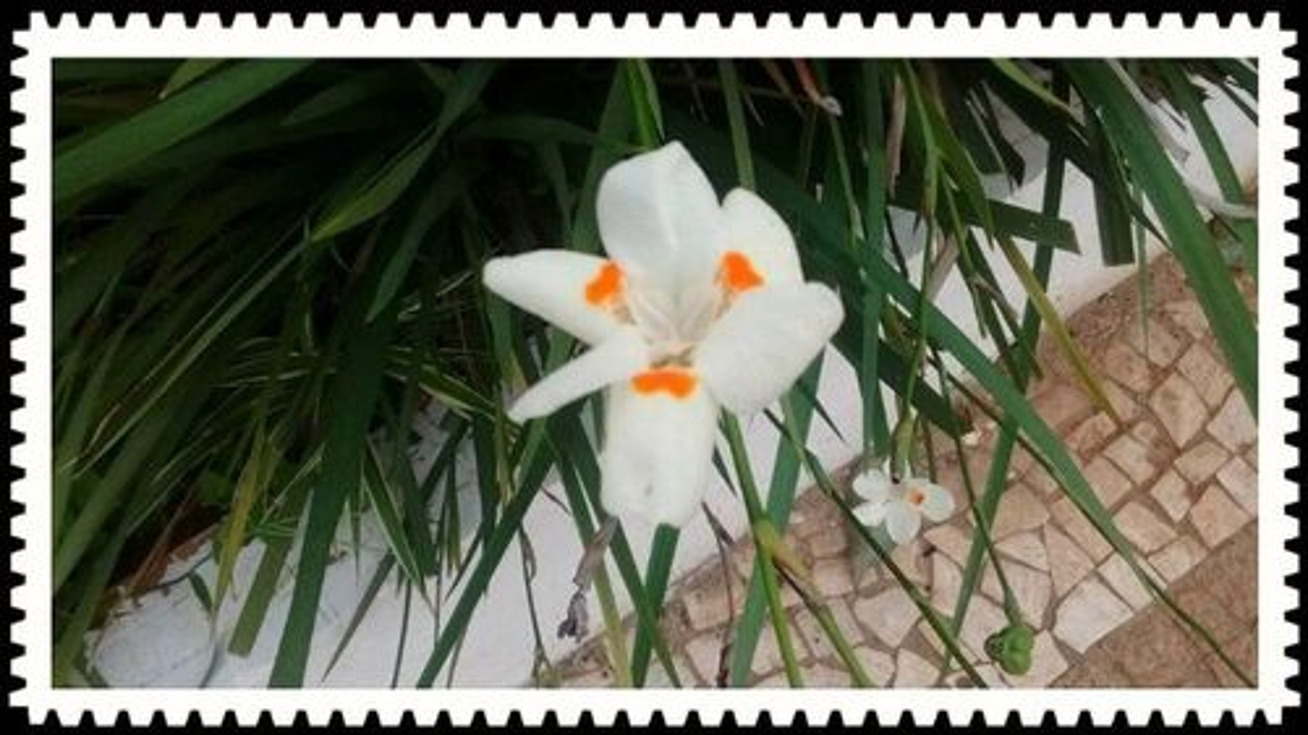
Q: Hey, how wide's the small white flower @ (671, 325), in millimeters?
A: approximately 60 millimeters
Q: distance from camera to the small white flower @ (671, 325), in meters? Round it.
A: approximately 0.38 meters
